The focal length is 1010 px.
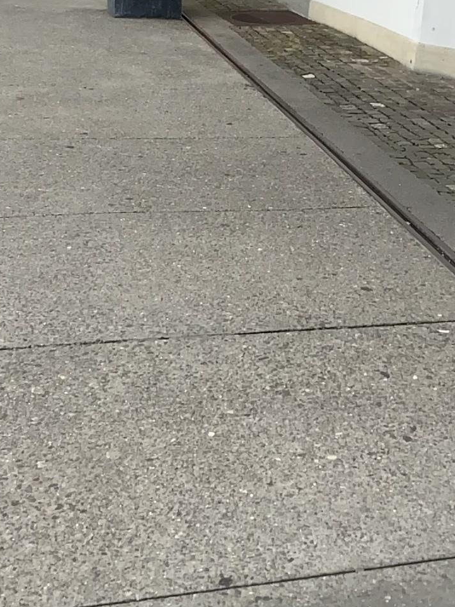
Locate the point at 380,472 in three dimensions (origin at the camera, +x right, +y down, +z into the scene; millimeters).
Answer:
(372, 406, 2503)

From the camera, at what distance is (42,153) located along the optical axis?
4706 millimetres

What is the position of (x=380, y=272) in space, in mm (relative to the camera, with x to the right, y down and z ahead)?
(554, -110, 3653)

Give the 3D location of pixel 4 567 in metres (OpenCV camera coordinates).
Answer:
(-0.45, 0.53, 2.16)

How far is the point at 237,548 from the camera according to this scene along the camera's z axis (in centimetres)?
223

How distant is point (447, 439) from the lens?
2.65m

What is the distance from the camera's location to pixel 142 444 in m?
2.59

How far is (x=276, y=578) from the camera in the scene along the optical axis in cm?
215

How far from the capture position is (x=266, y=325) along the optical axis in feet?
10.6

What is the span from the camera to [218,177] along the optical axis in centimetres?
455

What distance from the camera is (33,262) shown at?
358 cm

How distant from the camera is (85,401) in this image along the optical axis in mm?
2766
